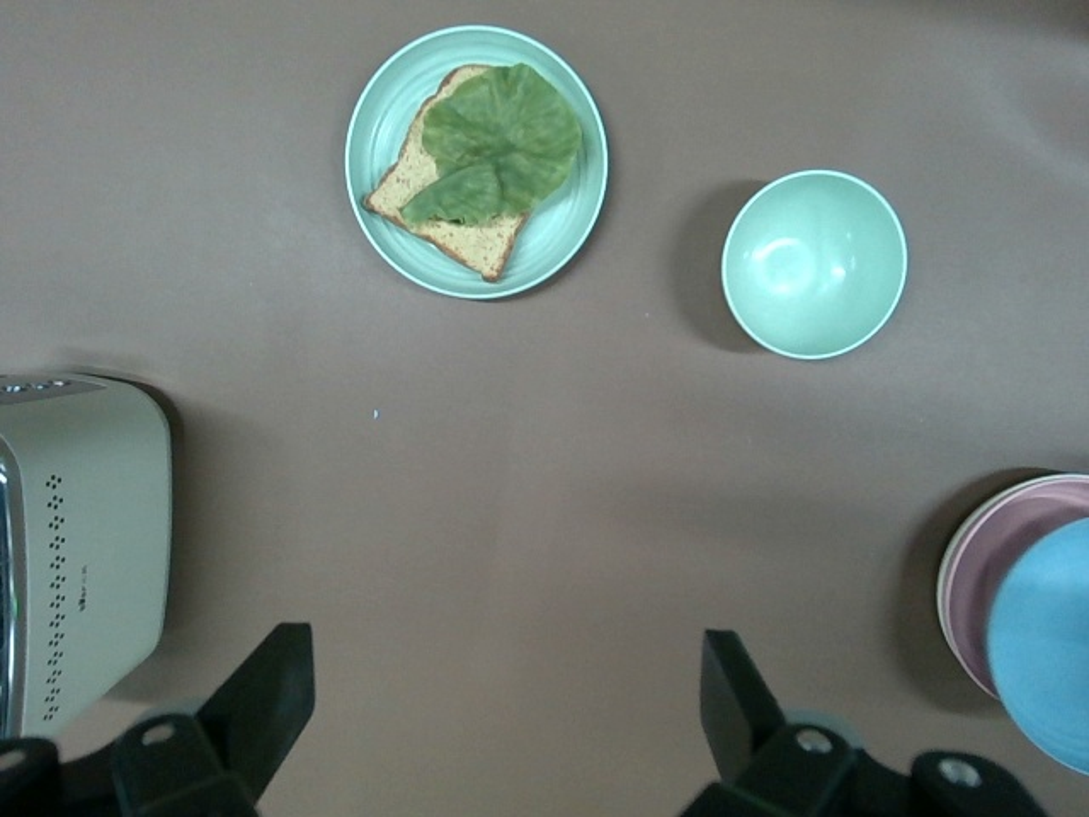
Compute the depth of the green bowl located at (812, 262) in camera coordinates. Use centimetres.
Approx. 51.7 centimetres.

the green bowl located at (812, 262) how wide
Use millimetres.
Approx. 137 millimetres.

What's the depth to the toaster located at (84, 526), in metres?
Approx. 0.440 metres.

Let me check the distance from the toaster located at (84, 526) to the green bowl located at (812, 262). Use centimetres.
Approx. 56.1 centimetres.

